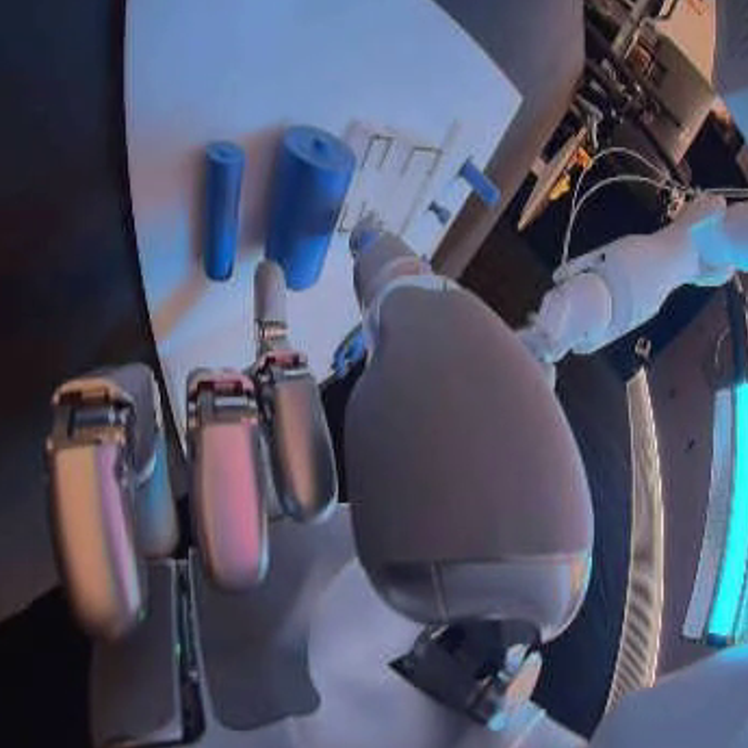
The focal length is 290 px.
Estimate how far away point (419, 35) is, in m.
0.123
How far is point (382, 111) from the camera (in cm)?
14.8
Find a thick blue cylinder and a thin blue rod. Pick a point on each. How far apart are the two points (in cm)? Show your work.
Thick blue cylinder: at (308, 204), depth: about 11.8 cm
Thin blue rod: at (224, 209), depth: about 10.3 cm
Gap in the image plane: about 3.2 cm
Depth gap = 11.8 - 10.3 = 1.5 cm
Total distance = sqrt(gap in the image plane^2 + depth gap^2) = sqrt(3.2^2 + 1.5^2) = 3.5 cm
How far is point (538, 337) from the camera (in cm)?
35.9
